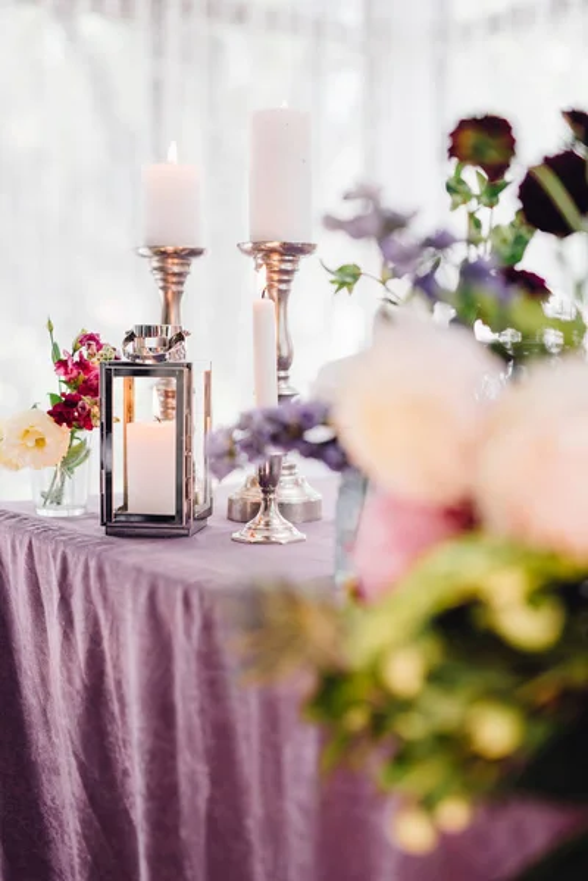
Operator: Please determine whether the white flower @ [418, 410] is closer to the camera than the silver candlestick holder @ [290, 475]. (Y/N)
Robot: Y
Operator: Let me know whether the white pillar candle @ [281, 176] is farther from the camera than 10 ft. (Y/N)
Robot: N
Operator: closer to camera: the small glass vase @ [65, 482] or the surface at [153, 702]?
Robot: The surface at [153, 702]
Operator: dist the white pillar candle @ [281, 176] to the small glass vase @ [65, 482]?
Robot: 1.3 ft
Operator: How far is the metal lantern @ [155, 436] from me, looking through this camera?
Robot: 5.8 ft
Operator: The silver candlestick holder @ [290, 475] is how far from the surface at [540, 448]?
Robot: 2.9 ft
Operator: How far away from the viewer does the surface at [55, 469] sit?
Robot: 6.2 ft
